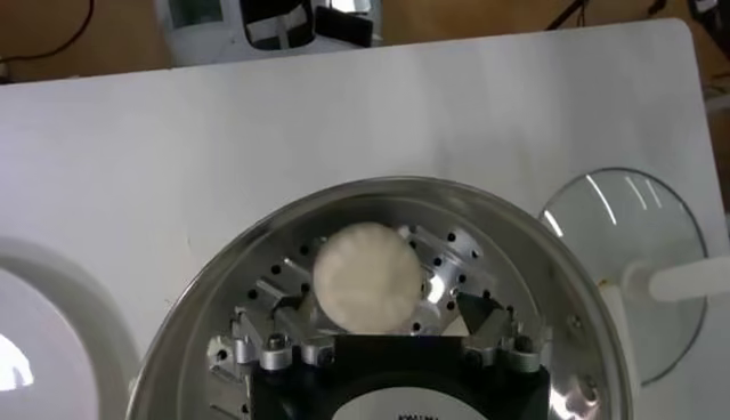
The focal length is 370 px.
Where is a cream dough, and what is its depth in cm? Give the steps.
Position in the image: (368, 277)
Edge pixels: (314, 278), (421, 278)
Size in pixels = 421 - 314 = 107 px
Real size: about 7.3 cm
Depth = focal length * real size / size in pixels = 370 * 7.3 / 107 = 25.2 cm
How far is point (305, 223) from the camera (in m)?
0.27
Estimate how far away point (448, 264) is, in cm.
29.5
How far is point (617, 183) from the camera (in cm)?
50.7
